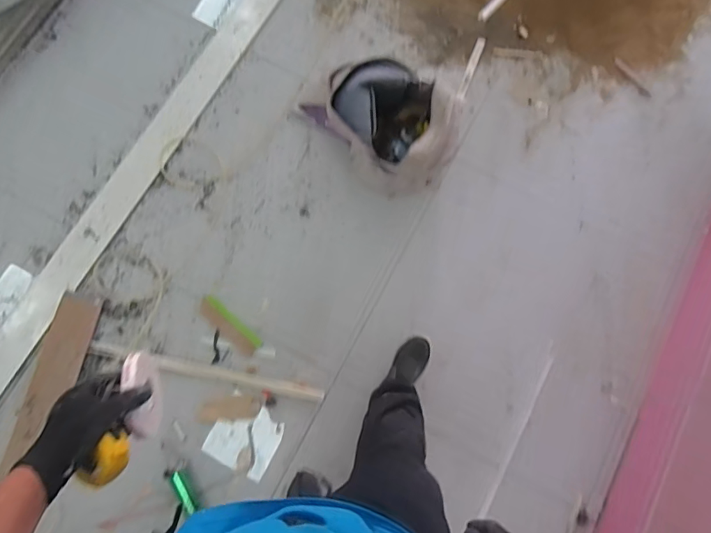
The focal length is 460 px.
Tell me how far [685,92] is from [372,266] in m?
1.06

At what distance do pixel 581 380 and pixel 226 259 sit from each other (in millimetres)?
1079

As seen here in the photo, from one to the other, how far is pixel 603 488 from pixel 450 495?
406 mm

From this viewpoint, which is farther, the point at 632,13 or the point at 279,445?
the point at 632,13

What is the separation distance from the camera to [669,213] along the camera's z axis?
1354 millimetres

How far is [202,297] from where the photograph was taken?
133.7 centimetres

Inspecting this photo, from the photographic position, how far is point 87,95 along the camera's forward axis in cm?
136.7

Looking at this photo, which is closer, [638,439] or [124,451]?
[124,451]

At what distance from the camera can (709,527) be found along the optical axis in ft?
3.47

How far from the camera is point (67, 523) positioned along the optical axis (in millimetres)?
1148

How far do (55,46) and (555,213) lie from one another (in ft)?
5.16

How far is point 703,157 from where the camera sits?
134.9 centimetres

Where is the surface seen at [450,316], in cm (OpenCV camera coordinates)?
(27.9, 14.7, 136.0)

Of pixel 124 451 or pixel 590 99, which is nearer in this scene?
pixel 124 451

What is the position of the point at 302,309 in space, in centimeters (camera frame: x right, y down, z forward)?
(-15.4, 12.6, 135.0)

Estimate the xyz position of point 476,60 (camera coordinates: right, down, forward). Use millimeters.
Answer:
(373, -636, 1424)

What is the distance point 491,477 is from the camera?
4.106ft

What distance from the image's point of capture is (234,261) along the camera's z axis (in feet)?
4.49

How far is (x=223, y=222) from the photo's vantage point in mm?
1373

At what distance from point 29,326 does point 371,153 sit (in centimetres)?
103.9

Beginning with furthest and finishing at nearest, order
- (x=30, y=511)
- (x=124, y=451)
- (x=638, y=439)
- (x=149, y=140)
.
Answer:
(x=149, y=140)
(x=638, y=439)
(x=124, y=451)
(x=30, y=511)

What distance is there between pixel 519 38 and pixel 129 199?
4.163ft

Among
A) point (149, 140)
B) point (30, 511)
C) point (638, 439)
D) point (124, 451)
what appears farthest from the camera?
point (149, 140)
